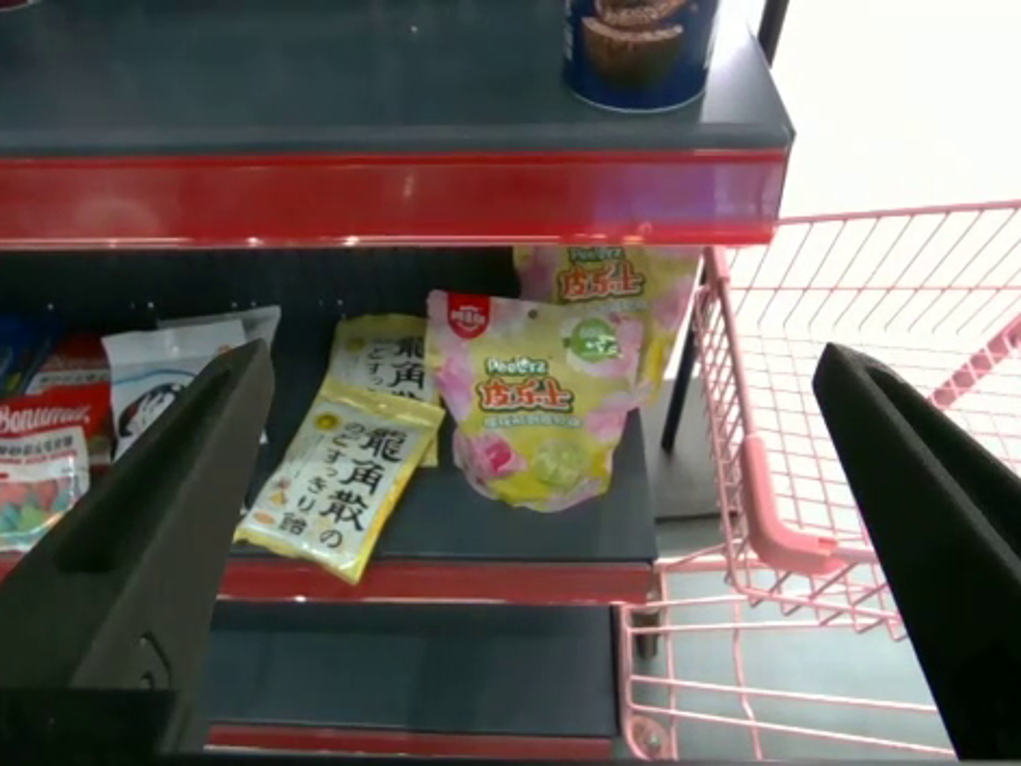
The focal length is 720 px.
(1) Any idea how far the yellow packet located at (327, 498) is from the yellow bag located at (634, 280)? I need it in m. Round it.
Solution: Roughly 0.34 m.
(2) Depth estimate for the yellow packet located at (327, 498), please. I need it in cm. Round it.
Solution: Looks like 65 cm.
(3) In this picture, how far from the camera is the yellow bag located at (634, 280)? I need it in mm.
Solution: That's 650 mm.
